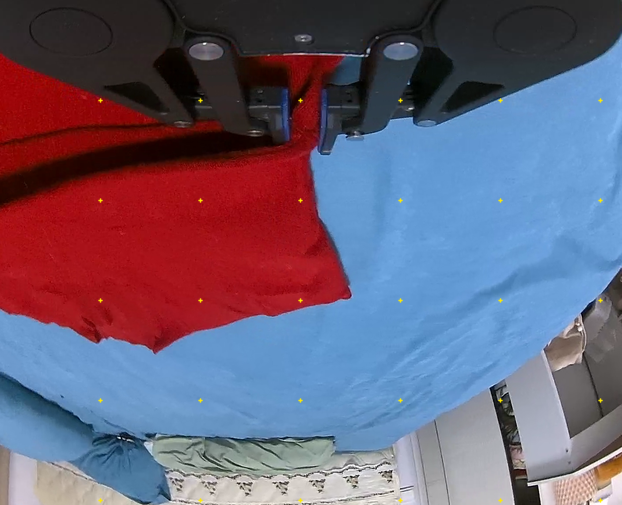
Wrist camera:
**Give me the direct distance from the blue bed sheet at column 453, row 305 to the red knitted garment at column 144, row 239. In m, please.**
0.264 meters

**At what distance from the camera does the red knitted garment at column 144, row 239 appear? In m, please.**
0.180 meters

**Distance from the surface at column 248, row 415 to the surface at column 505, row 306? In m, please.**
0.516 meters

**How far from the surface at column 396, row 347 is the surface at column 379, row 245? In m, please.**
0.188 meters

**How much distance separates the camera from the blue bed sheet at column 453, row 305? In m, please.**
0.289 meters

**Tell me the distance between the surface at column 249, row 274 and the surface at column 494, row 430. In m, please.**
1.039 meters

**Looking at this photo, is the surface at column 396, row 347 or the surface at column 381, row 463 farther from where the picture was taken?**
the surface at column 381, row 463

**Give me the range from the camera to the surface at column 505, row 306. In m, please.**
0.297 meters

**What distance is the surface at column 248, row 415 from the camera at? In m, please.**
0.596 meters

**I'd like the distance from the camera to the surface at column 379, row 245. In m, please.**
0.214 meters

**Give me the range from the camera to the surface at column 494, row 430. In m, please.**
0.825 meters

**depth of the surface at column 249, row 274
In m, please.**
0.211 meters

